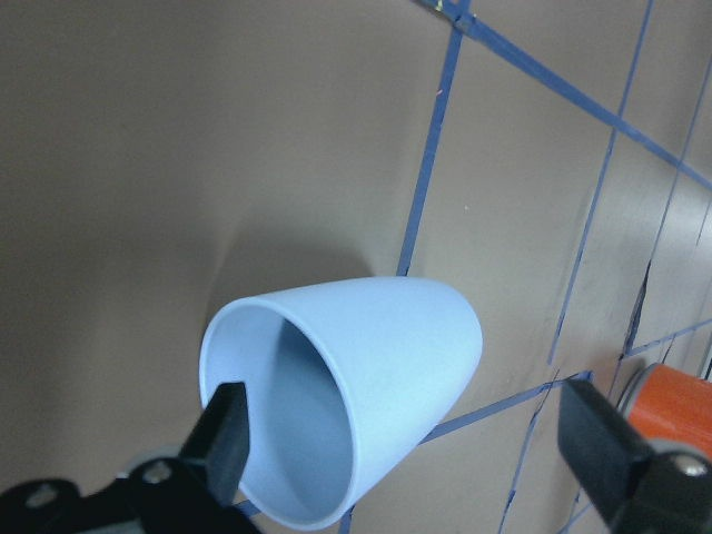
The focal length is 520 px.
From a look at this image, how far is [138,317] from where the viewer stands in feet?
0.575

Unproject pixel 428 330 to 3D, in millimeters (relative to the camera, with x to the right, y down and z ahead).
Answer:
(23, 24, 192)

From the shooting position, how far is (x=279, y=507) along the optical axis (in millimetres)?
178

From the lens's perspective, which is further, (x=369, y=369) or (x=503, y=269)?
(x=503, y=269)

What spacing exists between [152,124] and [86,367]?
0.265 feet

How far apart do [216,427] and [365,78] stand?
157mm

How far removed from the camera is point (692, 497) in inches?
3.53

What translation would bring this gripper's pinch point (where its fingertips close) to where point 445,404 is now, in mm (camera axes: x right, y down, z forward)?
(20, 15, 42)

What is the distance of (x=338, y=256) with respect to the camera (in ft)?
0.776

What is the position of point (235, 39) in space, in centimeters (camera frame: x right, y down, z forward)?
(-4.3, -7.5, 17.4)

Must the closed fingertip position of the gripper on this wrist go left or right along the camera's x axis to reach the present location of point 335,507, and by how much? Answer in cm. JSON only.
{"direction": "left", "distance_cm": 2.1}

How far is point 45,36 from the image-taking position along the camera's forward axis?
0.136 meters

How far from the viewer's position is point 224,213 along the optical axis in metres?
0.188

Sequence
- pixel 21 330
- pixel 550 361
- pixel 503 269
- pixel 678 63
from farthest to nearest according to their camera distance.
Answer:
pixel 678 63, pixel 550 361, pixel 503 269, pixel 21 330

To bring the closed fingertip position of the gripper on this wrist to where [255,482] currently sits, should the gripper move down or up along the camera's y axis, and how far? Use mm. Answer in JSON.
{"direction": "down", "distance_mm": 38}

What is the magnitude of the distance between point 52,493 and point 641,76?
49.6 cm

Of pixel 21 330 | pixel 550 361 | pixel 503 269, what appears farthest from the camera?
pixel 550 361

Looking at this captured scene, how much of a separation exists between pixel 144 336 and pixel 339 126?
112 millimetres

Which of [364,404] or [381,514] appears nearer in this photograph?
[364,404]

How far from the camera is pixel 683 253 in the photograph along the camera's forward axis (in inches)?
28.83

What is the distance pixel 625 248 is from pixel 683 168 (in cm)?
16.4

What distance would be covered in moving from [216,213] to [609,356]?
54.8 centimetres

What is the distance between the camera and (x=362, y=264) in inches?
9.82

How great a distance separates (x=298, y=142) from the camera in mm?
204

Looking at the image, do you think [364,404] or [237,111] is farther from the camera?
[237,111]

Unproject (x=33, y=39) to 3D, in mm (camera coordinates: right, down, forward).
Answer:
(-86, -59, 134)

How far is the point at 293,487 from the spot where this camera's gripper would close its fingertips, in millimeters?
61
